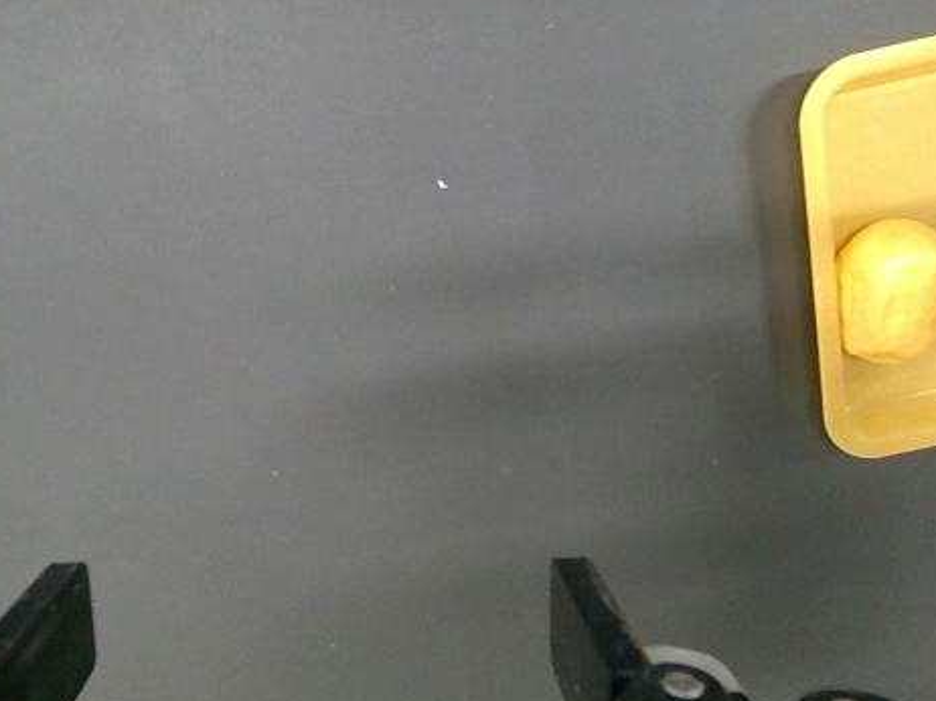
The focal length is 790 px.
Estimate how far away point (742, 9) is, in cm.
47.5
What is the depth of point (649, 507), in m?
0.552
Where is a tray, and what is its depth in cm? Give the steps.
Position in the image: (904, 124)
Opposite edges: (907, 43), (907, 450)
Size in the image = 450 − 43 = 407 px
Physical size ≈ 26.4 cm
Depth = focal length × physical size ÷ size in the image = 790 × 26.4 ÷ 407 = 51.2 cm
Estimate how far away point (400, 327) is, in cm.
51.6
